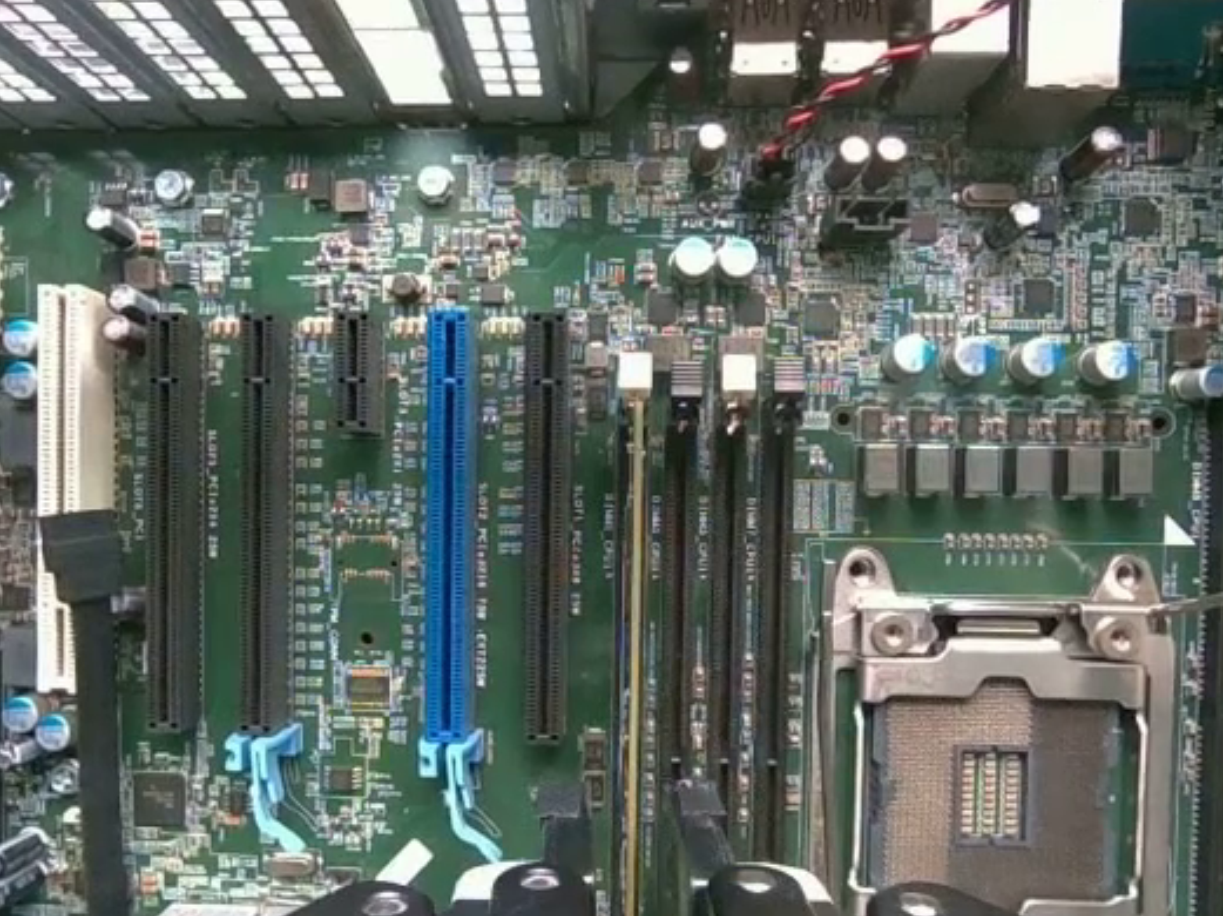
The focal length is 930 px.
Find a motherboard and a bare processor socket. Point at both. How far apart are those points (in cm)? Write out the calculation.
Motherboard: at (365, 581), depth ≈ 20.5 cm
Bare processor socket: at (991, 769), depth ≈ 19.6 cm
Gap in the image plane ≈ 14.1 cm
Depth gap = 20.5 − 19.6 = 0.9 cm
Straight-line distance = √(gap in the image plane² + depth gap²) = √(14.1² + 0.9²) = 14.1 cm
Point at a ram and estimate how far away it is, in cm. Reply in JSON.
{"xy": [634, 651], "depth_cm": 19.9}
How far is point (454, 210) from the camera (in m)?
0.203
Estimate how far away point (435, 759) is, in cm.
19.0
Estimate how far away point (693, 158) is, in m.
0.197
